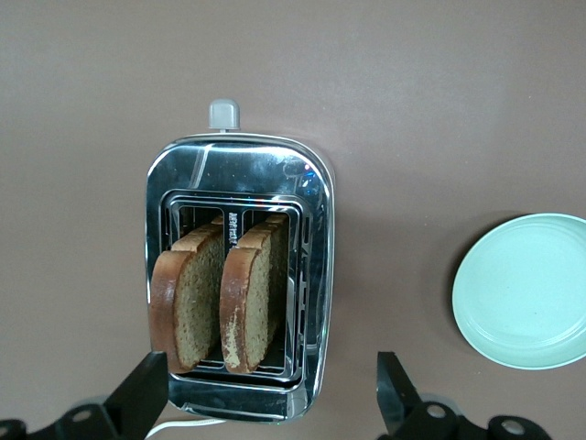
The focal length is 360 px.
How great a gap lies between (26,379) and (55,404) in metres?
0.061

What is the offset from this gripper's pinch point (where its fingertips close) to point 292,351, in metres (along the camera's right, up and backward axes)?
(0.007, -0.044, -0.132)

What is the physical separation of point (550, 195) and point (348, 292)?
26.9 cm

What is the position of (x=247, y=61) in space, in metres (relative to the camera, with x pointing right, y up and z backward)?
(-0.058, 0.193, -0.422)

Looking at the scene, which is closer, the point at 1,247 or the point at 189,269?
the point at 189,269

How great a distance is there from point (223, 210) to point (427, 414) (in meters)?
0.204

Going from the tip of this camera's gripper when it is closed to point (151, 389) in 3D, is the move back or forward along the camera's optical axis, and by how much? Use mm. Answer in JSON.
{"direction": "back", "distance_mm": 30}

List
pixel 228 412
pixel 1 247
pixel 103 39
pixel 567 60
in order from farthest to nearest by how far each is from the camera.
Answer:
1. pixel 1 247
2. pixel 103 39
3. pixel 567 60
4. pixel 228 412

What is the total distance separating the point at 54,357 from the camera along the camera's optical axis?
540 mm

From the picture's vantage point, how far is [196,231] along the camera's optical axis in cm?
29.2

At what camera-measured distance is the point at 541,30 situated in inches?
15.10

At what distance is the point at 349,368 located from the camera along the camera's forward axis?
49.2 cm

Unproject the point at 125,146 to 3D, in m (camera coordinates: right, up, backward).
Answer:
(-0.221, 0.101, -0.459)

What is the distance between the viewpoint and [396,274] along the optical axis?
0.457 meters

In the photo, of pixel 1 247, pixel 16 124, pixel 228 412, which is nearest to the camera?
pixel 228 412

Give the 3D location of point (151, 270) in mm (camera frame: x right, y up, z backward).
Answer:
(-117, -38, -287)

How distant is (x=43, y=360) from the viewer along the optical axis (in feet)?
1.781

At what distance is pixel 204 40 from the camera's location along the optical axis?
1.383ft

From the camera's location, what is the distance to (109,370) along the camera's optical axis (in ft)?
1.753

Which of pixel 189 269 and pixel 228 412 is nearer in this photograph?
pixel 189 269

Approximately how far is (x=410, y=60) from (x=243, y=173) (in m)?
0.266

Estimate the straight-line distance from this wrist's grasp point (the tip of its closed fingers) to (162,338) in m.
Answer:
0.118

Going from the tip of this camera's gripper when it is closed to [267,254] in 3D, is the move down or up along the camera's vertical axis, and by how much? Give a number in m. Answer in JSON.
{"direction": "up", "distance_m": 0.038}

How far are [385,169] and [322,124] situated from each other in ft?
0.308

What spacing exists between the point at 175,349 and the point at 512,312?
40.8 centimetres

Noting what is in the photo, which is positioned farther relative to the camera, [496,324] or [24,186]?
[24,186]

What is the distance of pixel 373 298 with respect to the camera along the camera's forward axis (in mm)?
467
